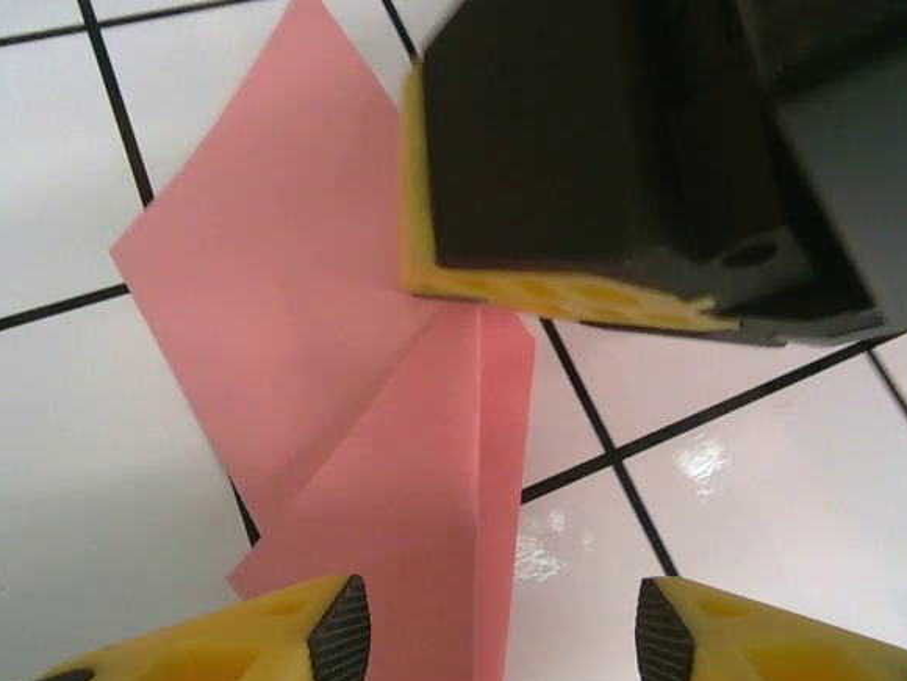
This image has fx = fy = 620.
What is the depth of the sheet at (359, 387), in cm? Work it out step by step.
Real size ≈ 9.6 cm
Edges: (210, 442), (526, 327)
Size in pixels = √((526 - 210)² + (442 - 327)²) = 336 px
Depth = focal length × real size / size in pixels = 620 × 9.6 / 336 = 17.7 cm
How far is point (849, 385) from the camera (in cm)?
20.2
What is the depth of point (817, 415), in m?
0.20
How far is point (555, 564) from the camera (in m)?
0.17
